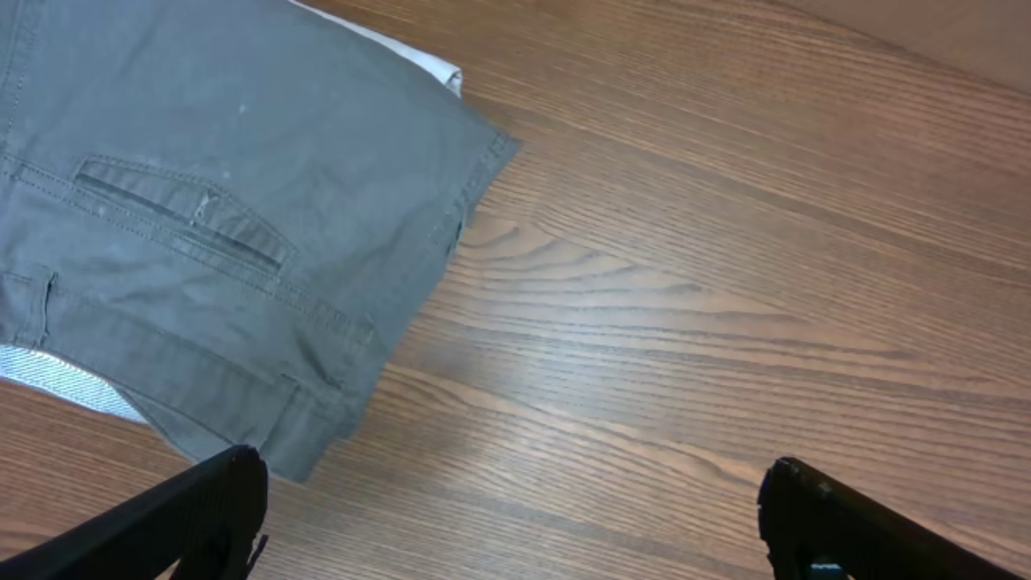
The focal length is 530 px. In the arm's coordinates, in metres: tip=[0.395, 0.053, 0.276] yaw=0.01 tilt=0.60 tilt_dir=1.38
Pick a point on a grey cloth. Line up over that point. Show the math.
Grey cloth: at (248, 169)
Where the gripper would land: (462, 388)
Offset right in the picture: about -0.132 m
Offset up in the picture: about 0.131 m
Picture right, in the arm's axes = (cos(yaw), sin(yaw)) = (cos(0.01), sin(0.01)) = (1.000, 0.010)
Picture up, in the arm's axes = (-sin(yaw), cos(yaw)) = (-0.010, 1.000)
Move = offset right * picture right + offset up * picture up = -0.132 * (1.000, 0.010) + 0.131 * (-0.010, 1.000) = (-0.133, 0.130) m
Target = tip + move = (0.395, 0.053) + (-0.133, 0.130) = (0.262, 0.183) m
Distance to move = sqrt((-0.133)^2 + 0.130^2) = 0.186 m
Already lined up (within 0.02 m)? 0.186 >= 0.02, so no
